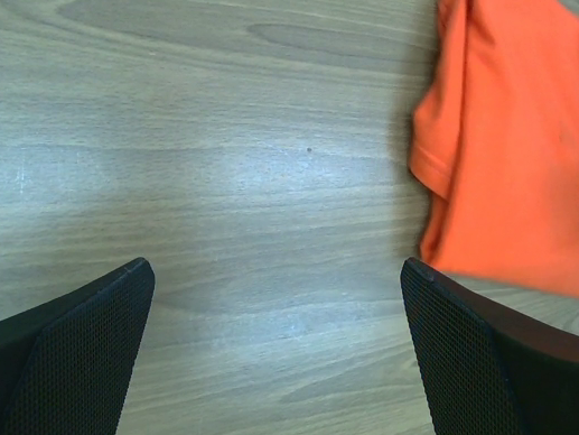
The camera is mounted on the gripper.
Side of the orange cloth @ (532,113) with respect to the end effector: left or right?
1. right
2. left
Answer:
1
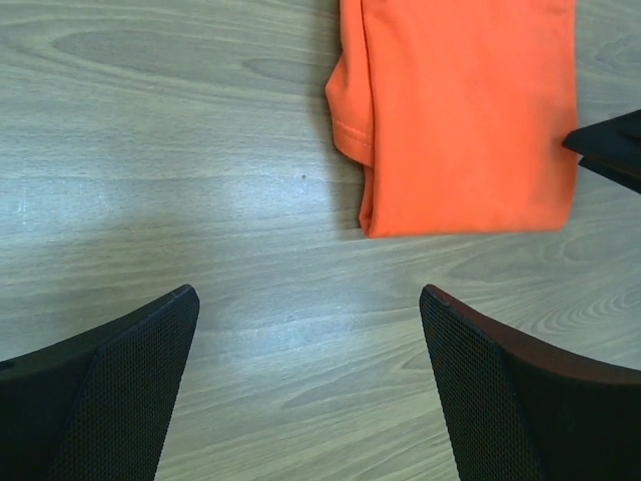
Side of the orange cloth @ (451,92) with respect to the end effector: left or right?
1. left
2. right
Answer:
2
